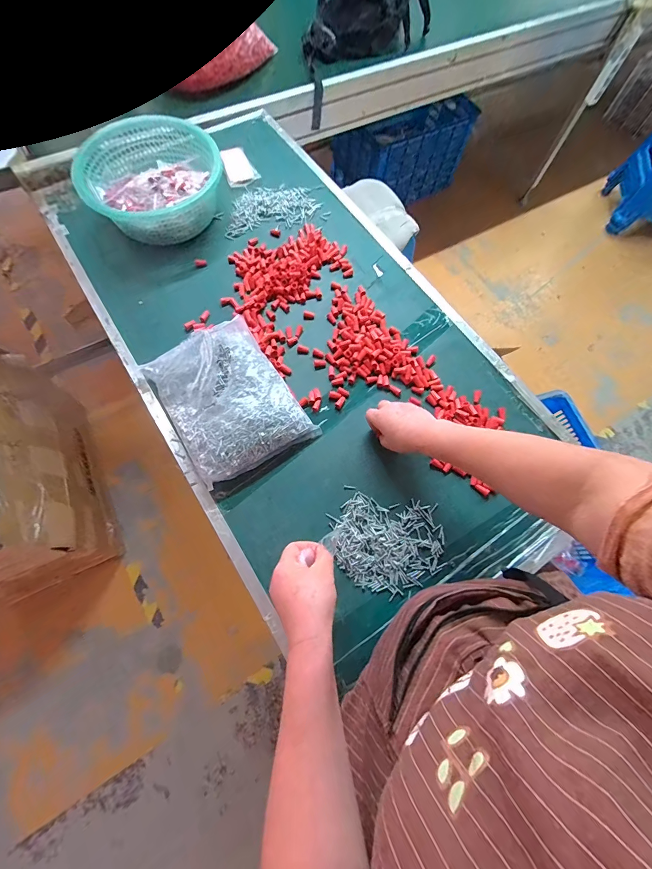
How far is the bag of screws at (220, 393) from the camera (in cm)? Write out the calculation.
Edge pixels: (192, 332), (265, 462)
Real span ≈ 25.2 cm
Apparent span = √((265 − 192)² + (462 − 332)²) = 149 px
Focal length ≈ 350 px
Distance from the camera = focal length × real span / apparent span = 350 × 25.2 / 149 = 59.2 cm
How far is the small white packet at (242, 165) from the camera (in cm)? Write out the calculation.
Edge pixels: (235, 147), (245, 185)
Real span ≈ 9.4 cm
Apparent span = √((245 − 235)² + (185 − 147)²) = 39 px
Distance from the camera = focal length × real span / apparent span = 350 × 9.4 / 39 = 84.4 cm
